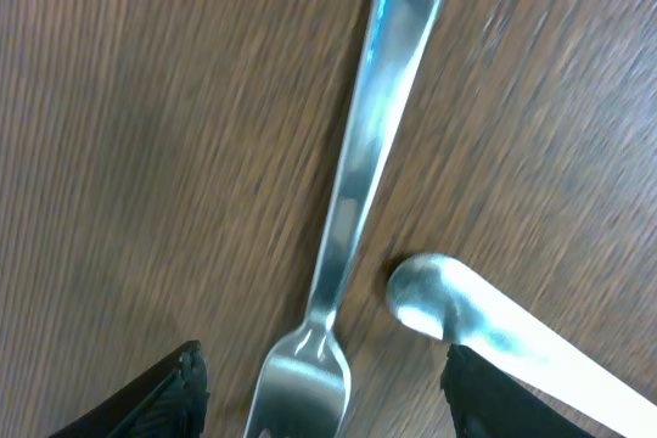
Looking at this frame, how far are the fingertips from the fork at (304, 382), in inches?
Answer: The gap is 0.7 inches.
